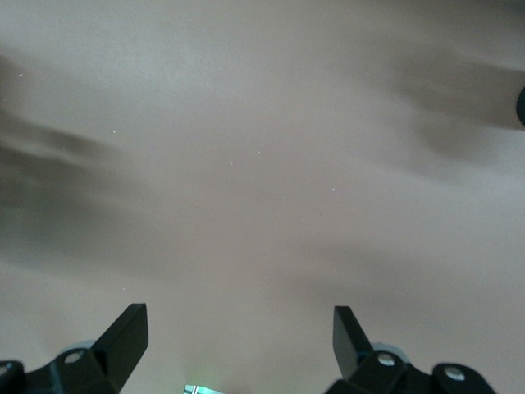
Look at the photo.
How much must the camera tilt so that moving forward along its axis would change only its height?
11°
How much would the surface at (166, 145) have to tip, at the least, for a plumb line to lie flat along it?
90°
